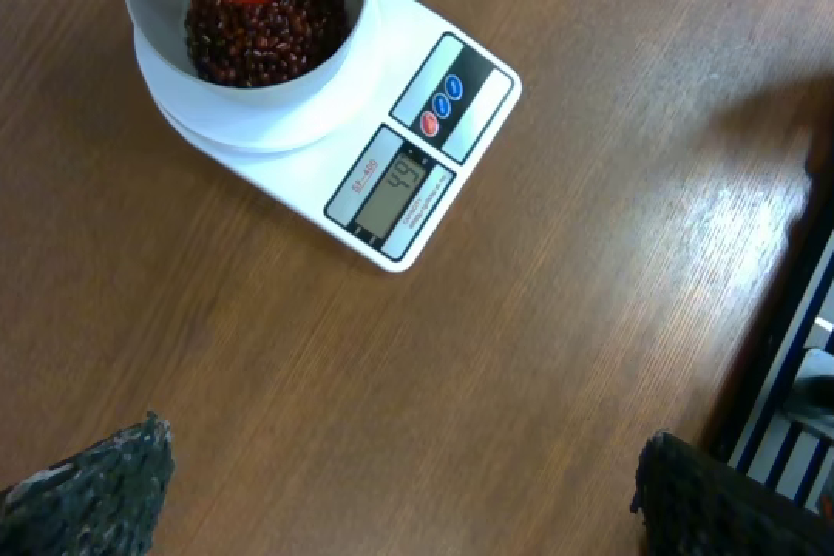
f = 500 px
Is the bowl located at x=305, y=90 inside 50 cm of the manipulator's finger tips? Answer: Yes
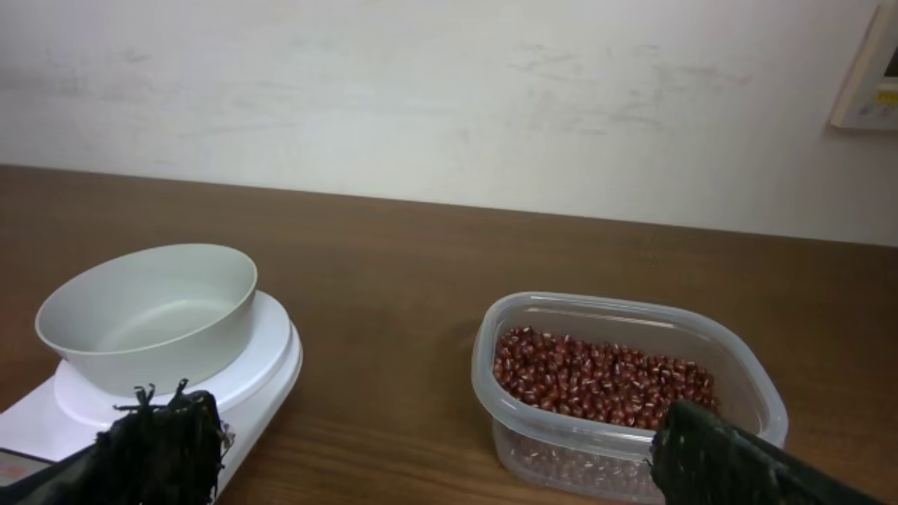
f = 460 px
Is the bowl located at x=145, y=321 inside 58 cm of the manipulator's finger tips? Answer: Yes
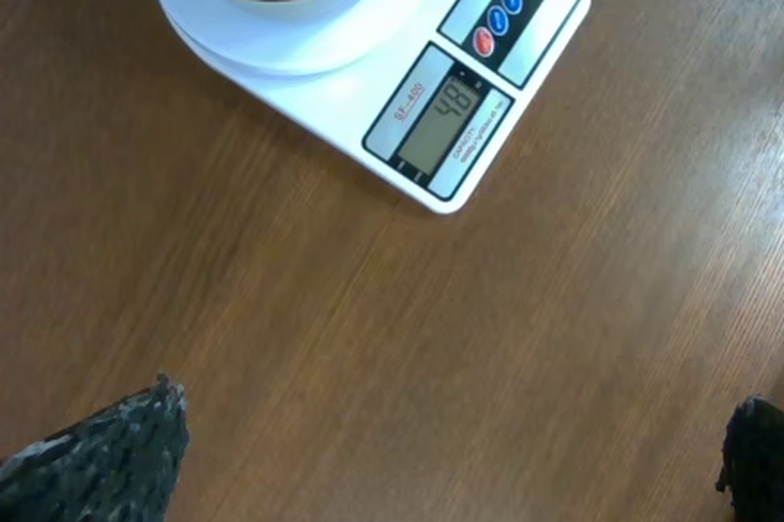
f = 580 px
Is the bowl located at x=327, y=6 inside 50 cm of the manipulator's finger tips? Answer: Yes
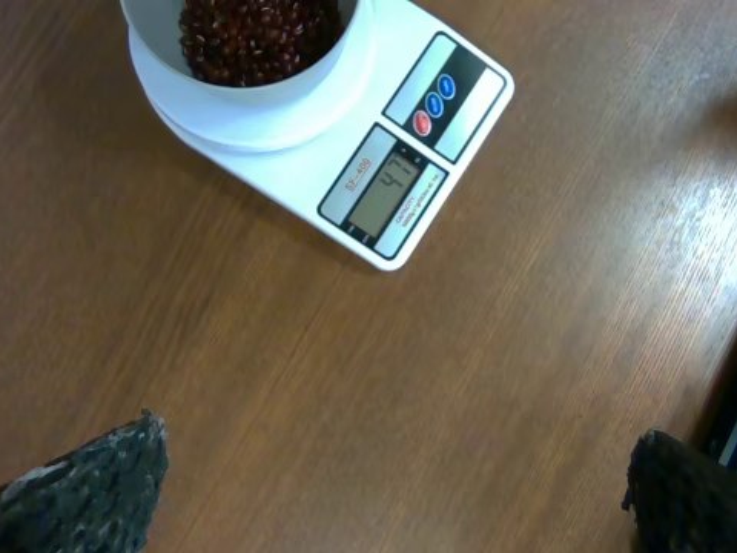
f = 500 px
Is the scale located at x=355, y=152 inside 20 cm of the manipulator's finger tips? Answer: No
